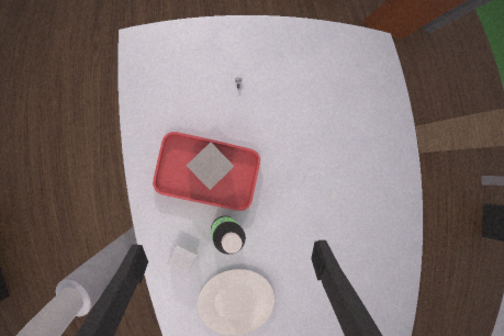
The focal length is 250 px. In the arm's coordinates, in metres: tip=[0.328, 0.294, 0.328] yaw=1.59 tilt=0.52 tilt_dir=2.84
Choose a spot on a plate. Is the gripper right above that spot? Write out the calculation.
Plate: pixel (236, 302)
Spot straight below the gripper: (207, 202)
Error right in the picture ~ 0.046 m
Error up in the picture ~ -0.215 m
Picture right, in the arm's axes = (cos(yaw), sin(yaw)) = (cos(1.59), sin(1.59)) = (-0.019, 1.000)
Picture up, in the arm's axes = (-sin(yaw), cos(yaw)) = (-1.000, -0.019)
Move = error right * picture right + error up * picture up = 0.046 * (-0.019, 1.000) + (-0.215) * (-1.000, -0.019) = (0.214, 0.050) m
Goal = tip + move = (0.328, 0.294) + (0.214, 0.050) = (0.542, 0.344) m
Distance to move = sqrt(0.214**2 + 0.050**2) = 0.220 m
Lined up (within 0.02 m)? 0.220 >= 0.02, so no
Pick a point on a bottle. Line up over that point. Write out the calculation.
Bottle: pixel (228, 235)
Spot straight below the gripper: (207, 202)
Error right in the picture ~ 0.024 m
Error up in the picture ~ -0.042 m
Picture right, in the arm's axes = (cos(yaw), sin(yaw)) = (cos(1.59), sin(1.59)) = (-0.019, 1.000)
Picture up, in the arm's axes = (-sin(yaw), cos(yaw)) = (-1.000, -0.019)
Move = error right * picture right + error up * picture up = 0.024 * (-0.019, 1.000) + (-0.042) * (-1.000, -0.019) = (0.042, 0.025) m
Goal = tip + move = (0.328, 0.294) + (0.042, 0.025) = (0.370, 0.319) m
Distance to move = sqrt(0.042**2 + 0.025**2) = 0.049 m
Already lined up (within 0.02 m)? 0.049 >= 0.02, so no
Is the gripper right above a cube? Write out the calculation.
Cube: pixel (210, 166)
Spot straight below the gripper: (207, 202)
Error right in the picture ~ 0.005 m
Error up in the picture ~ 0.063 m
Picture right, in the arm's axes = (cos(yaw), sin(yaw)) = (cos(1.59), sin(1.59)) = (-0.019, 1.000)
Picture up, in the arm's axes = (-sin(yaw), cos(yaw)) = (-1.000, -0.019)
Move = error right * picture right + error up * picture up = 0.005 * (-0.019, 1.000) + 0.063 * (-1.000, -0.019) = (-0.063, 0.004) m
Goal = tip + move = (0.328, 0.294) + (-0.063, 0.004) = (0.265, 0.298) m
Distance to move = sqrt((-0.063)**2 + 0.004**2) = 0.063 m
Lined up (within 0.02 m)? 0.063 >= 0.02, so no
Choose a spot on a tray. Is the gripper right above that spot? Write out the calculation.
Tray: pixel (190, 188)
Spot straight below the gripper: (207, 202)
Error right in the picture ~ -0.030 m
Error up in the picture ~ 0.027 m
Picture right, in the arm's axes = (cos(yaw), sin(yaw)) = (cos(1.59), sin(1.59)) = (-0.019, 1.000)
Picture up, in the arm's axes = (-sin(yaw), cos(yaw)) = (-1.000, -0.019)
Move = error right * picture right + error up * picture up = -0.030 * (-0.019, 1.000) + 0.027 * (-1.000, -0.019) = (-0.026, -0.031) m
Goal = tip + move = (0.328, 0.294) + (-0.026, -0.031) = (0.302, 0.263) m
Distance to move = sqrt((-0.026)**2 + (-0.031)**2) = 0.040 m
Lined up (within 0.02 m)? 0.040 >= 0.02, so no
